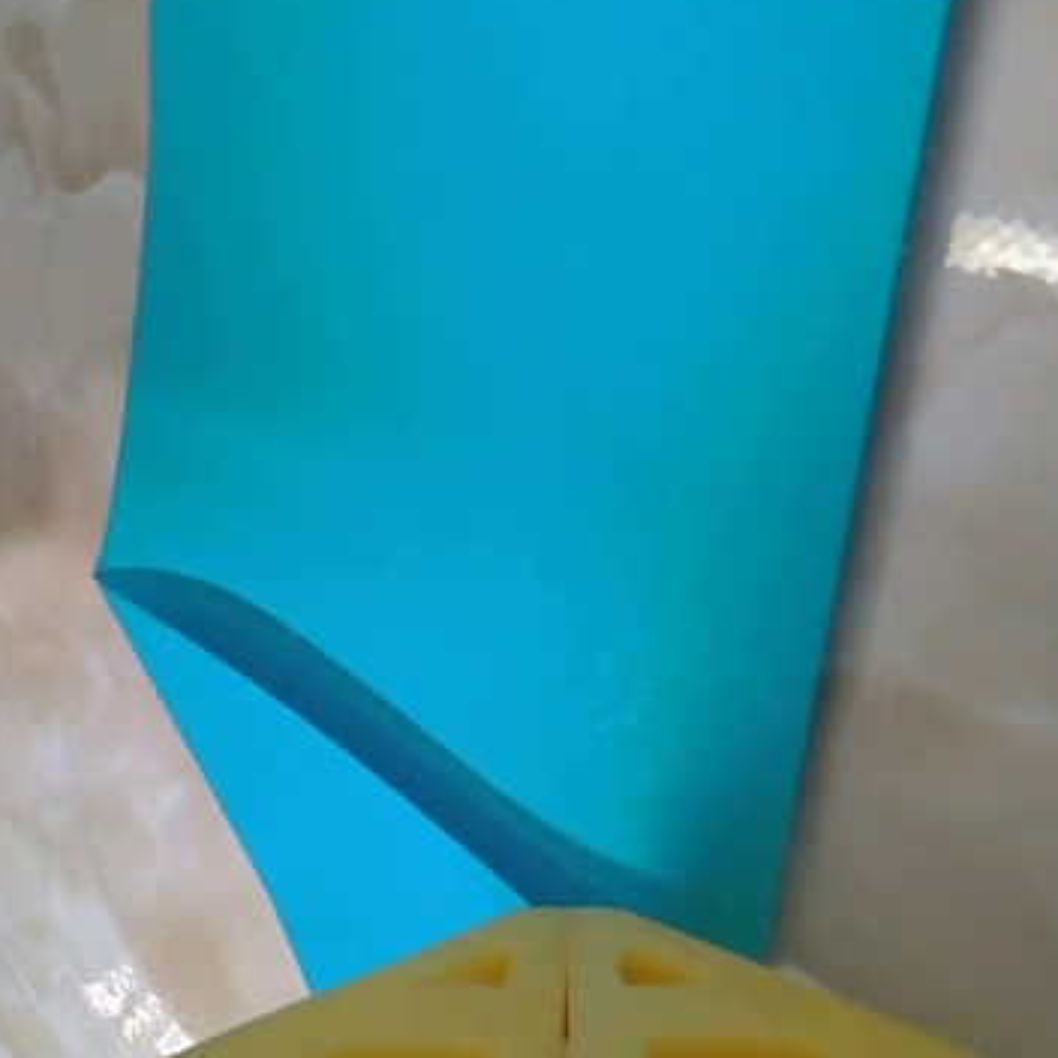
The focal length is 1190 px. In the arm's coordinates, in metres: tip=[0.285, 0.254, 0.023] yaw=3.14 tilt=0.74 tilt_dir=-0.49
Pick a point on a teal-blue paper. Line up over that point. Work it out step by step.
Teal-blue paper: at (542, 85)
Where the gripper would land: (669, 907)
Error right in the picture ≈ -0.010 m
Error up in the picture ≈ 0.070 m
Picture right, in the arm's axes = (cos(yaw), sin(yaw)) = (cos(3.14), sin(3.14)) = (-1.000, 0.002)
Picture up, in the arm's axes = (-sin(yaw), cos(yaw)) = (-0.002, -1.000)
Move = error right × picture right + error up × picture up = -0.010 × (-1.000, 0.002) + 0.070 × (-0.002, -1.000) = (0.010, -0.070) m
New position = tip + move = (0.285, 0.254) + (0.010, -0.070) = (0.295, 0.184) m
Distance to move = √(0.010² + (-0.070)²) = 0.071 m
Lined up before the move (within 0.02 m)? 0.071 ≥ 0.02, so no
